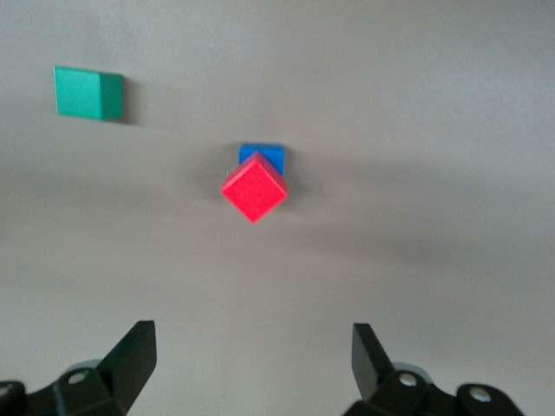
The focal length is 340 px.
What distance is pixel (332, 146) from the camera at, in m? Just the number.

0.42

pixel (280, 57) further from lens than pixel (365, 219)
Reply YES or NO.

NO.

Judging from the image, how far is pixel (280, 57) from pixel (388, 334), in m? Just the number.

0.42

Estimate the distance between the camera and pixel (349, 178). (Unit: m) Just the number.

0.43

Is it pixel (388, 334) or pixel (461, 136) that's farther from the camera?

pixel (388, 334)

I'd like the distance from the camera to pixel (279, 216). (Unit: m) Just the number.

0.45

I need the actual distance from pixel (365, 219) to pixel (332, 146), not the on-screen one. (Unit: m) Just the number.

0.11

